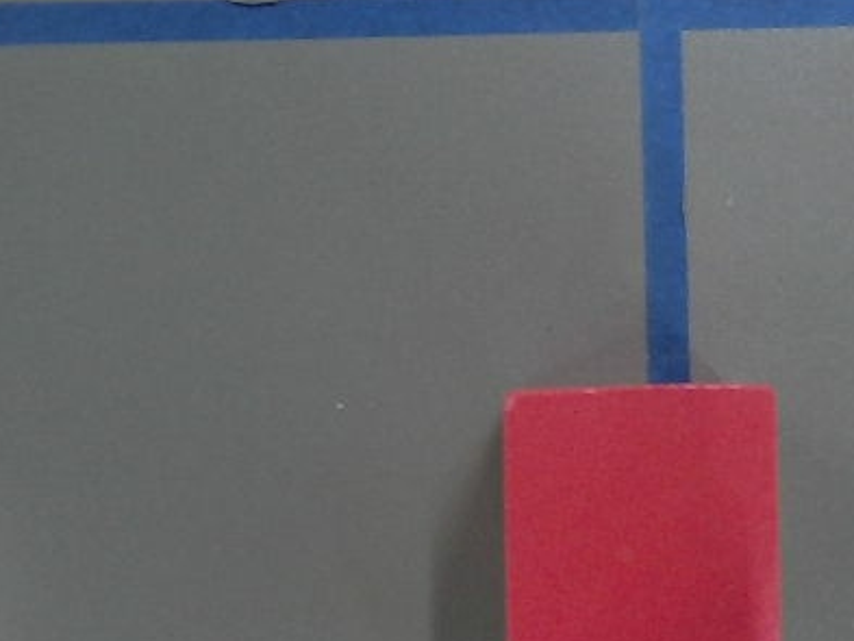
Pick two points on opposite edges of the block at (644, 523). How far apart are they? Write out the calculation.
Real size: about 4.9 cm
Opposite edges: (507, 527), (777, 520)
Apparent size = sqrt((777 - 507)^2 + (527 - 520)^2) = 270 px
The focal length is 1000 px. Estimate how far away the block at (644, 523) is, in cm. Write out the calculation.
Distance = focal length * real size / apparent size = 1000 * 4.9 / 270 = 18.1 cm
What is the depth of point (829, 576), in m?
0.232
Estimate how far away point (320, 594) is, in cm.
23.1
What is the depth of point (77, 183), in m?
0.235
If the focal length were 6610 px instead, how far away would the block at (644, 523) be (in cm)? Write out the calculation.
Distance = focal length * real size / apparent size = 6610 * 4.9 / 270 = 120.0 cm
